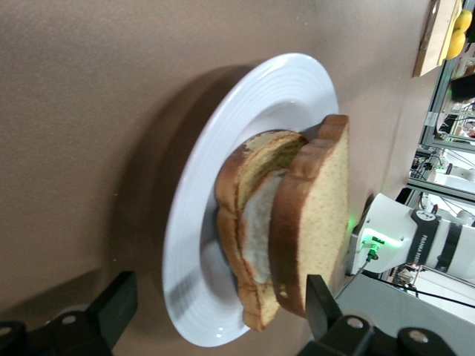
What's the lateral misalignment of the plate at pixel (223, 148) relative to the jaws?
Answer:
2 mm to the right
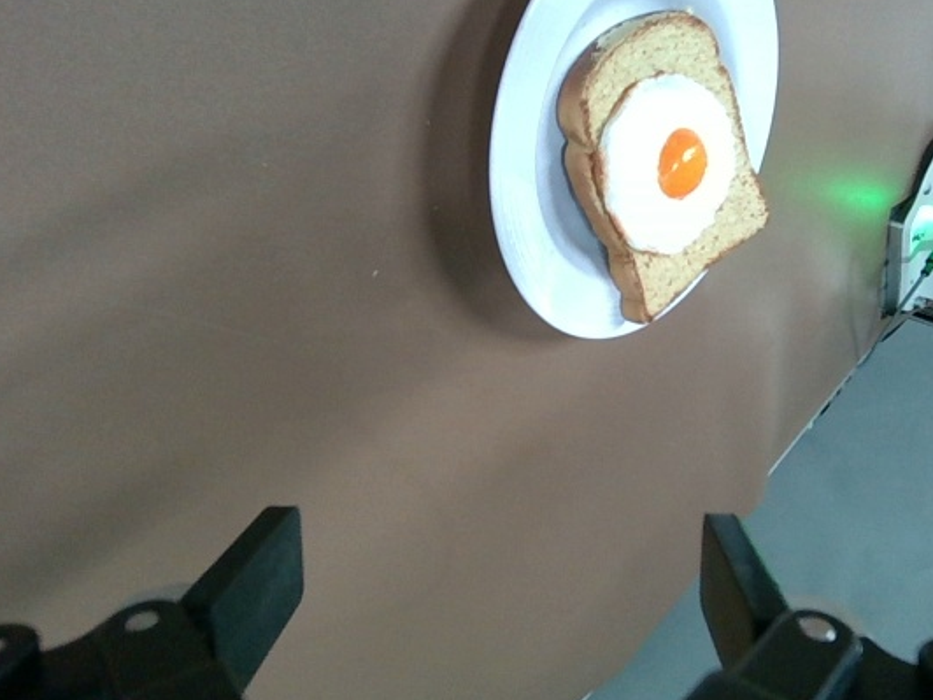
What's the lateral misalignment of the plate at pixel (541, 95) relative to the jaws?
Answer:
8 mm to the right
